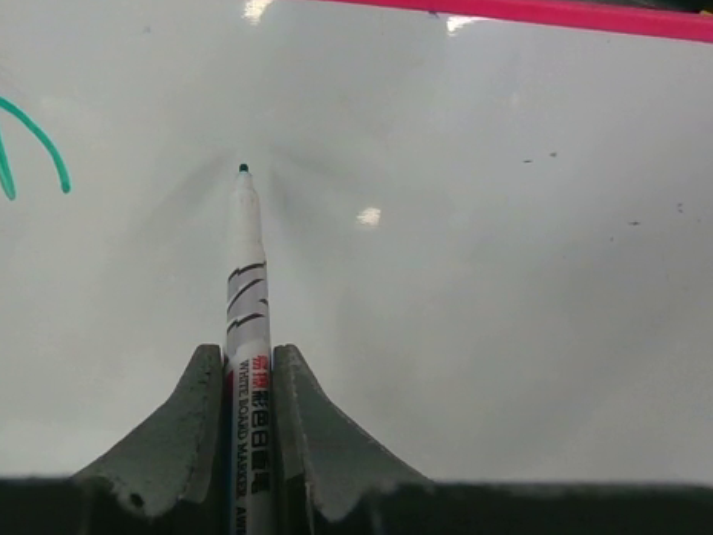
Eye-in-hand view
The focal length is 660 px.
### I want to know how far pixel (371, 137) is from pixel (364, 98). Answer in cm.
1.1 cm

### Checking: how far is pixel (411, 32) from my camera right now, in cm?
16.7 cm

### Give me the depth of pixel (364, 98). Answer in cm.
17.8 cm

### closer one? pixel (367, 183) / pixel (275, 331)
pixel (367, 183)

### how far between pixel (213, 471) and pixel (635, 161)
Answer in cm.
14.9 cm

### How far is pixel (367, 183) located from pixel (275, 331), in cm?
6.6 cm

